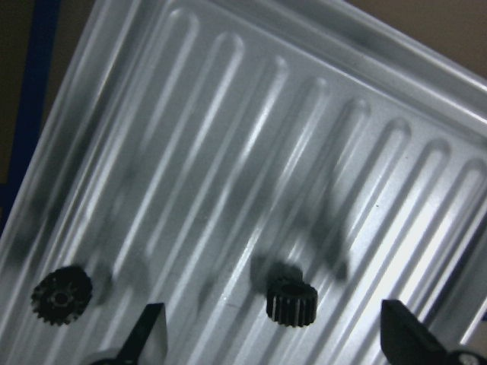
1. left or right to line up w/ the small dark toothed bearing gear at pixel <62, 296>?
left
